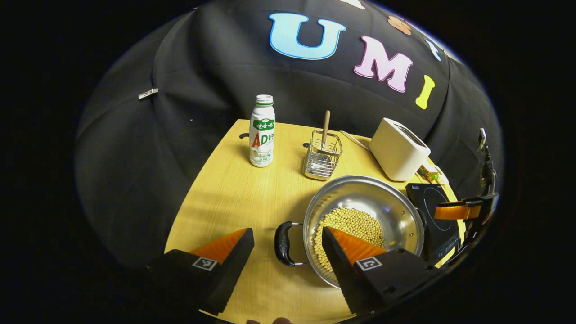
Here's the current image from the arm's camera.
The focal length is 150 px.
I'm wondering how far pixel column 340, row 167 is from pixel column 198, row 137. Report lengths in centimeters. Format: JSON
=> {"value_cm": 66.0}
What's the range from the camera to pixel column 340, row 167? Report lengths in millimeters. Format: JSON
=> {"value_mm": 425}
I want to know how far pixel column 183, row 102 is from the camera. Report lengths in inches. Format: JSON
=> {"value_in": 18.5}
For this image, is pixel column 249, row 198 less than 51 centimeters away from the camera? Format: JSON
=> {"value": true}
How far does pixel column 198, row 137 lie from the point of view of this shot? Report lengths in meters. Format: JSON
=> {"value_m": 0.613}
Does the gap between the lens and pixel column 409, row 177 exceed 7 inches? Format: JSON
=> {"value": true}
